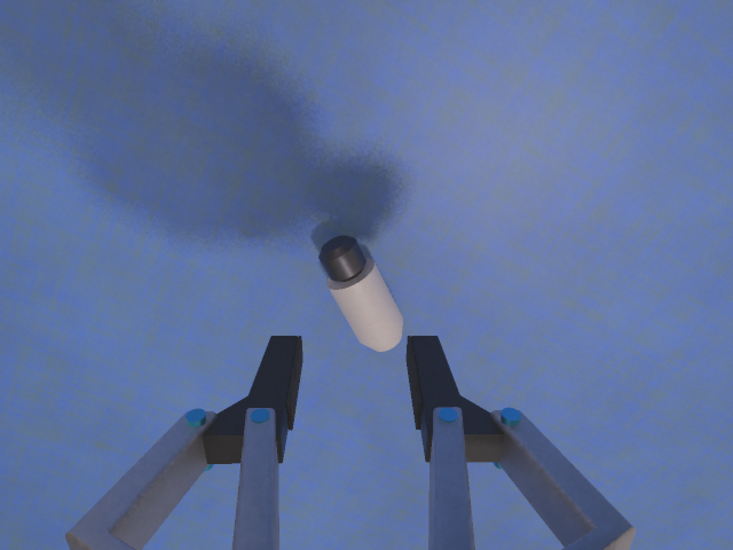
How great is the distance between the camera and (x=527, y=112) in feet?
0.597

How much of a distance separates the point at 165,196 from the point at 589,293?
0.176 metres

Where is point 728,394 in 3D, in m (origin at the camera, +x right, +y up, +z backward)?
(0.175, -0.058, -0.248)

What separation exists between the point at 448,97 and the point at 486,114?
15 mm

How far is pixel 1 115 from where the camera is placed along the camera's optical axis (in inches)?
7.02

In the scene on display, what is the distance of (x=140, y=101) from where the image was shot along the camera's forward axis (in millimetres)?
177

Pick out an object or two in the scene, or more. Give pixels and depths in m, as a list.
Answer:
- plug [361, 293]: 0.193 m

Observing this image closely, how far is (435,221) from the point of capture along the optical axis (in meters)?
0.201

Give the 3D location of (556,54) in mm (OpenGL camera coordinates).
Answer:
(64, 74, -173)

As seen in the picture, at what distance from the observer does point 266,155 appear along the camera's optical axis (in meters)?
0.187

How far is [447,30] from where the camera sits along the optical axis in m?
0.169

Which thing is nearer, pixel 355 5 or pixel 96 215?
pixel 355 5

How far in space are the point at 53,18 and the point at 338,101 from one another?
0.094 m

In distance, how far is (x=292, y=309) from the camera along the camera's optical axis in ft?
0.720

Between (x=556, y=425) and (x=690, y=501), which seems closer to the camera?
(x=556, y=425)

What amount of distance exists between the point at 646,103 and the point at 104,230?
8.10 inches

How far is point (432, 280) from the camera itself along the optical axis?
0.214 meters

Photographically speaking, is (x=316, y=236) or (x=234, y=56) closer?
(x=234, y=56)
